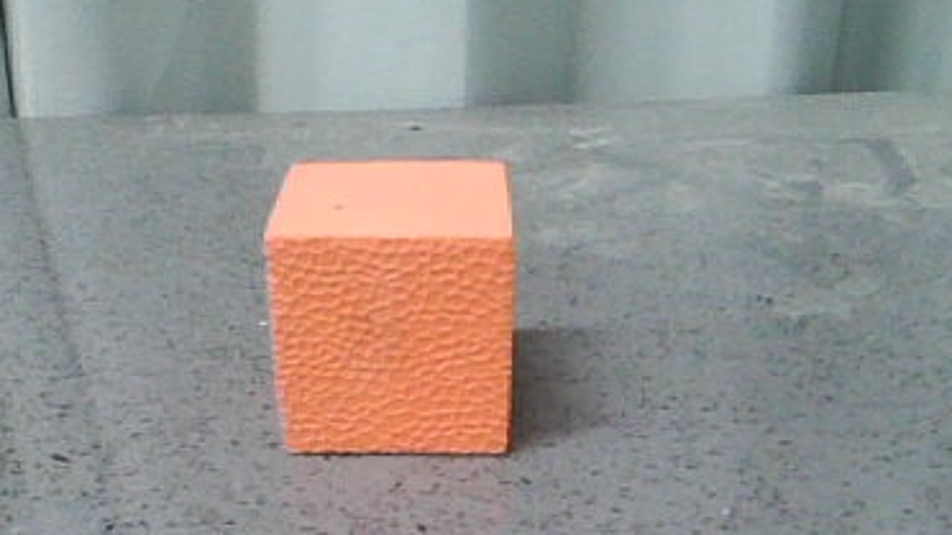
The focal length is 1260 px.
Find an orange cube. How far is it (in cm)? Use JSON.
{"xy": [390, 252], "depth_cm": 29.9}
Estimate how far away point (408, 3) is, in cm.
62.9
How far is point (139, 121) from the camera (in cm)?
63.3
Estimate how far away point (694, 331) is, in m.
0.39
